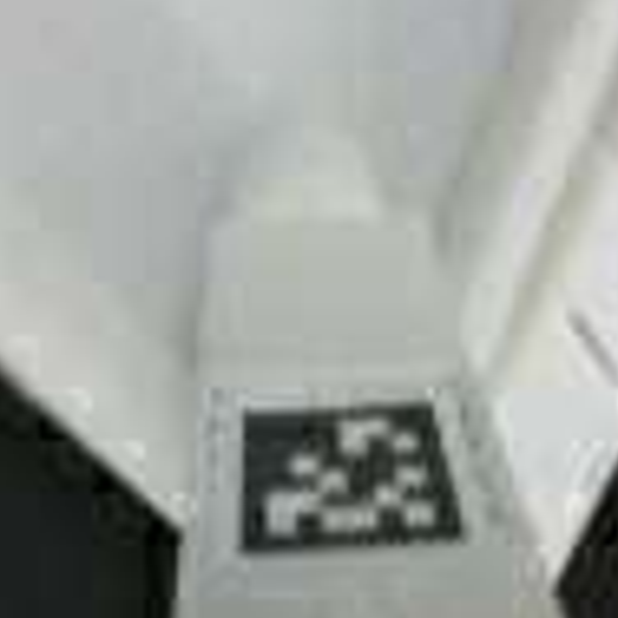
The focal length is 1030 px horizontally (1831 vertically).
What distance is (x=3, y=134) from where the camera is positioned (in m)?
0.179

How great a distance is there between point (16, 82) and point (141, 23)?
0.022m

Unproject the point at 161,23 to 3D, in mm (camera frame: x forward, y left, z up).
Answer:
(178, 25, 27)

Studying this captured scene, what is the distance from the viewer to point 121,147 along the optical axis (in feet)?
0.593

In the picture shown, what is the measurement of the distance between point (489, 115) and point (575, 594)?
60mm

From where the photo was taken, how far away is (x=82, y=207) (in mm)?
182

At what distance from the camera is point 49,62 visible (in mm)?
178

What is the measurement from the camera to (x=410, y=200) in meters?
0.186

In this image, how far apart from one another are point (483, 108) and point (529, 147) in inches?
0.93

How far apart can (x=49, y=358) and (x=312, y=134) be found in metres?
0.050

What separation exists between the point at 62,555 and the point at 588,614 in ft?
0.337

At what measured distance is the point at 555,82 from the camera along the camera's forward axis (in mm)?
159

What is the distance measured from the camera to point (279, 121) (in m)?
0.182

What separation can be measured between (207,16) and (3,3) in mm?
34

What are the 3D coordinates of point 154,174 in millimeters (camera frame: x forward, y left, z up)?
(182, 27, 13)

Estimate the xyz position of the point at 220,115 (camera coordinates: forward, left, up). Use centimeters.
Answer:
(18.1, 1.5, 1.9)

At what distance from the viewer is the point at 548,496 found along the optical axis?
16.9 cm

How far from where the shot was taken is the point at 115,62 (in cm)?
17.9
